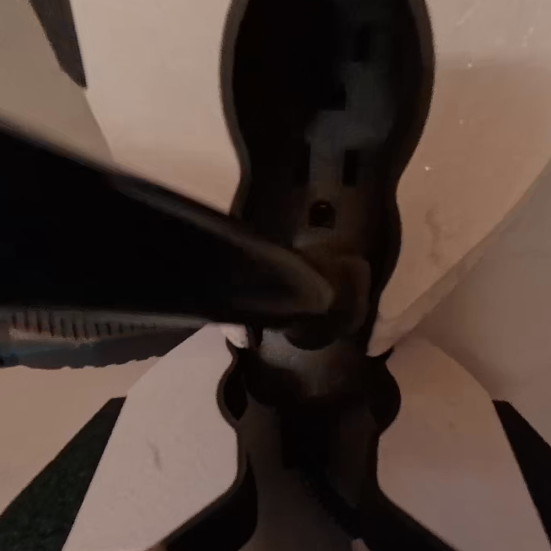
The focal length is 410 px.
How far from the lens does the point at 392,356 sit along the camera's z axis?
101 mm

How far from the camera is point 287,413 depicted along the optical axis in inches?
4.84

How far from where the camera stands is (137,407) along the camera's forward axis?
0.09 m

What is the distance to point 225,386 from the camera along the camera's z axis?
95 millimetres

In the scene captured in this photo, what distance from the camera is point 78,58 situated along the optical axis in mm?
71

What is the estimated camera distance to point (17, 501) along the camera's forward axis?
6.7 cm

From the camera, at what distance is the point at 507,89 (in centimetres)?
6.2

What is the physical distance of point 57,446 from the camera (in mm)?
141
